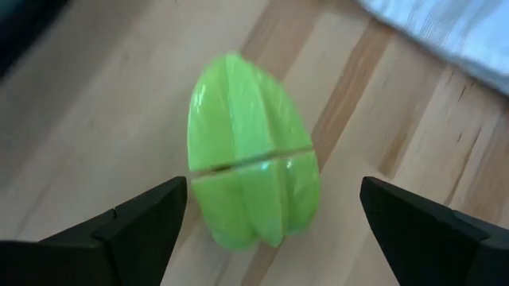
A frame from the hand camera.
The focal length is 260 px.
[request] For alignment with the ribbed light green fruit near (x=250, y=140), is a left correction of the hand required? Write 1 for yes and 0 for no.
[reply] 1
